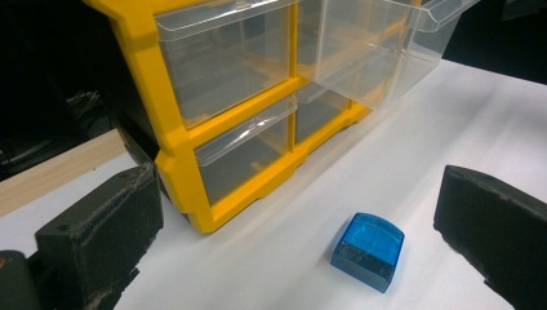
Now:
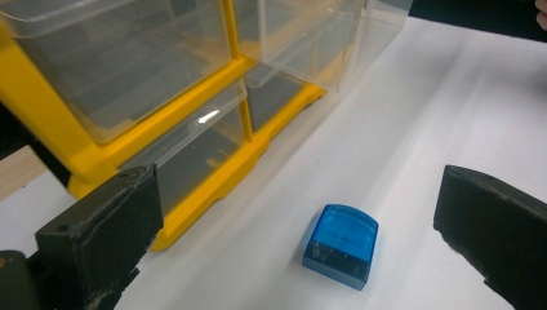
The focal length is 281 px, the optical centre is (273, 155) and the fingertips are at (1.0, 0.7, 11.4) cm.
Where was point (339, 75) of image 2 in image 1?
[379, 101]
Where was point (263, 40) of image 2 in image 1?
[318, 63]
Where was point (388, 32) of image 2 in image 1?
[425, 67]
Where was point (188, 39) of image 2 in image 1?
[252, 58]
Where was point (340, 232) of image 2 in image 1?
[368, 237]
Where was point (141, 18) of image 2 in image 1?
[214, 39]
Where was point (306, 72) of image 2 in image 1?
[352, 92]
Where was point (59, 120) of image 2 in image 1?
[167, 102]
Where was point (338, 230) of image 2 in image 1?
[366, 235]
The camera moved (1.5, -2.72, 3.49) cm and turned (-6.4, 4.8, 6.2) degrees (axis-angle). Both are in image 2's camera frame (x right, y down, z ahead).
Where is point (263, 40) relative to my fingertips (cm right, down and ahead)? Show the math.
In image 1: (318, 63)
Lens distortion: small
With the camera's turn undone = (318, 63) rotated by (6.4, -4.8, -6.2) degrees = (283, 25)
Shift in x = 283 - 263 = 20 px
Pixels from centre = 283 - 273 = 10 px
Depth = (focal length · move right - pixels from centre · move ahead) / shift = (281 · 1.5 - 10 · 3.49) / 20 = (421.5 - 34.9) / 20 = 386.6 / 20 = 19.3 cm
Right of the camera = (x - centre x) · depth / focal length = (263 - 273) · 19.3 / 281 = -0.7 cm
Down from the camera = (y - centre y) · depth / focal length = (40 - 155) · 19.3 / 281 = -7.9 cm
From the fingertips = (right, down, depth) - fingertips = (-0.7, -7.9, 19.3) - (1.0, 0.7, 11.4) = (-1.7, -8.6, 7.9) cm
Is that point where the fingertips would close? no
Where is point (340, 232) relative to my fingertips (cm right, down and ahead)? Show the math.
In image 1: (368, 237)
Lens distortion: small
With the camera's turn undone = (368, 237) rotated by (6.4, -4.8, -6.2) degrees = (347, 193)
Shift in y = 193 - 232 = -39 px
Pixels from centre = 193 - 155 = 38 px
Depth = (focal length · move down - pixels from centre · move ahead) / shift = (281 · (-2.72) - 38 · 3.49) / (-39) = (-764.32 - 132.62) / (-39) = -896.94 / (-39) = 23.0 cm
Right of the camera = (x - centre x) · depth / focal length = (340 - 273) · 23.0 / 281 = 5.5 cm
Down from the camera = (y - centre y) · depth / focal length = (232 - 155) · 23.0 / 281 = 6.3 cm
From the fingertips = (right, down, depth) - fingertips = (5.5, 6.3, 23.0) - (1.0, 0.7, 11.4) = (4.5, 5.6, 11.6) cm
Is that point where the fingertips would close? no
